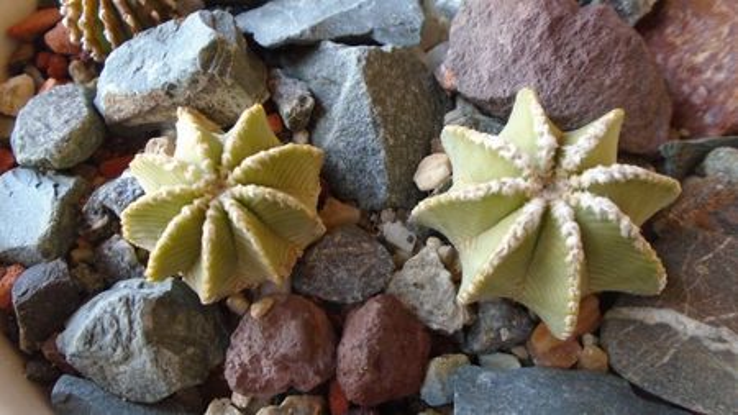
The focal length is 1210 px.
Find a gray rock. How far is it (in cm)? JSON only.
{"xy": [181, 74], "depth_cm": 20.9}
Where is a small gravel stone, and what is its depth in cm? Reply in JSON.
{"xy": [145, 340], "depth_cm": 19.9}
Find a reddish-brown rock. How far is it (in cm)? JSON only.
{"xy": [281, 350], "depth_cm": 19.7}
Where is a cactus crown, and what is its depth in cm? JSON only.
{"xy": [546, 214], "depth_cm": 18.4}
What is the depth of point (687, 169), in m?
0.21
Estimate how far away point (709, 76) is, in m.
0.21
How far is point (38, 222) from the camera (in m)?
0.21
